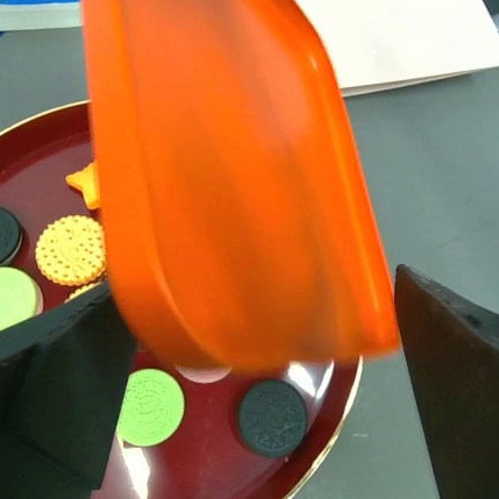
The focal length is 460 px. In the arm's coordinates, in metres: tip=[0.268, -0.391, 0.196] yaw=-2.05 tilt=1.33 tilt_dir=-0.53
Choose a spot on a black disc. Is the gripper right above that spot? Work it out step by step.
Black disc: pixel (272, 414)
Going straight down, the gripper lands at: (267, 279)
Offset right in the image ≈ 0.036 m
Offset up in the image ≈ -0.033 m
Image right, in the arm's axes = (cos(yaw), sin(yaw)) = (cos(-2.05), sin(-2.05)) = (-0.461, -0.887)
Image up, in the arm's axes = (-sin(yaw), cos(yaw)) = (0.887, -0.461)
Move = offset right · image right + offset up · image up = 0.036 · (-0.461, -0.887) + (-0.033) · (0.887, -0.461) = (-0.046, -0.017) m
Target = tip + move = (0.268, -0.391) + (-0.046, -0.017) = (0.222, -0.408) m
Distance to move = √((-0.046)² + (-0.017)²) = 0.049 m
Lined up (within 0.02 m)? 0.049 ≥ 0.02, so no
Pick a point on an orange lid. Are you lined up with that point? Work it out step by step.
Orange lid: pixel (300, 265)
Going straight down, the gripper lands at: (267, 279)
Offset right in the image ≈ 0.014 m
Offset up in the image ≈ 0.008 m
Image right, in the arm's axes = (cos(yaw), sin(yaw)) = (cos(-2.05), sin(-2.05)) = (-0.461, -0.887)
Image up, in the arm's axes = (-sin(yaw), cos(yaw)) = (0.887, -0.461)
Move = offset right · image right + offset up · image up = 0.014 · (-0.461, -0.887) + 0.008 · (0.887, -0.461) = (0.001, -0.016) m
Target = tip + move = (0.268, -0.391) + (0.001, -0.016) = (0.269, -0.407) m
Distance to move = √(0.001² + (-0.016)²) = 0.016 m
Lined up (within 0.02 m)? 0.016 < 0.02, so yes
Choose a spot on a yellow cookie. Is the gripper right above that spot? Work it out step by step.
Yellow cookie: pixel (70, 254)
Going straight down, the gripper lands at: (267, 279)
Offset right in the image ≈ -0.101 m
Offset up in the image ≈ 0.062 m
Image right, in the arm's axes = (cos(yaw), sin(yaw)) = (cos(-2.05), sin(-2.05)) = (-0.461, -0.887)
Image up, in the arm's axes = (-sin(yaw), cos(yaw)) = (0.887, -0.461)
Move = offset right · image right + offset up · image up = -0.101 · (-0.461, -0.887) + 0.062 · (0.887, -0.461) = (0.102, 0.061) m
Target = tip + move = (0.268, -0.391) + (0.102, 0.061) = (0.370, -0.330) m
Distance to move = √(0.102² + 0.061²) = 0.119 m
Lined up (within 0.02 m)? 0.119 ≥ 0.02, so no
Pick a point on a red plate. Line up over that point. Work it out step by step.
Red plate: pixel (16, 172)
Going straight down, the gripper lands at: (267, 279)
Offset right in the image ≈ -0.150 m
Offset up in the image ≈ 0.125 m
Image right, in the arm's axes = (cos(yaw), sin(yaw)) = (cos(-2.05), sin(-2.05)) = (-0.461, -0.887)
Image up, in the arm's axes = (-sin(yaw), cos(yaw)) = (0.887, -0.461)
Move = offset right · image right + offset up · image up = -0.150 · (-0.461, -0.887) + 0.125 · (0.887, -0.461) = (0.180, 0.075) m
Target = tip + move = (0.268, -0.391) + (0.180, 0.075) = (0.448, -0.316) m
Distance to move = √(0.180² + 0.075²) = 0.195 m
Lined up already (within 0.02 m)? 0.195 ≥ 0.02, so no
